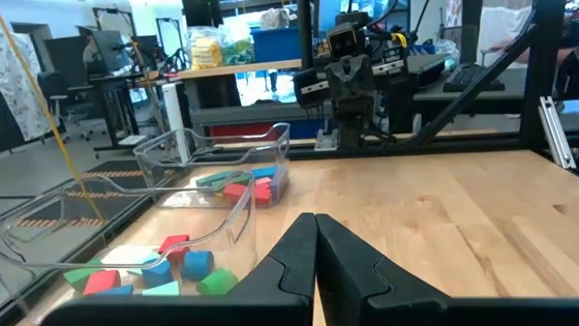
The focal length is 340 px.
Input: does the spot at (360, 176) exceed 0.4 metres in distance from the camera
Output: Yes.
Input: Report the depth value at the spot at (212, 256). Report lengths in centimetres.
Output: 29.7 centimetres.
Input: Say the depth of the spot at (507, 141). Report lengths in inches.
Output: 27.3 inches.
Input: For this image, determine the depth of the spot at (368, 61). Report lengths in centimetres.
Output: 53.3 centimetres.
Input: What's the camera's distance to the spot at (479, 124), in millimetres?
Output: 867 millimetres.
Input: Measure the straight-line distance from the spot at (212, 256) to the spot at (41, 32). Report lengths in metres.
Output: 6.364 metres.
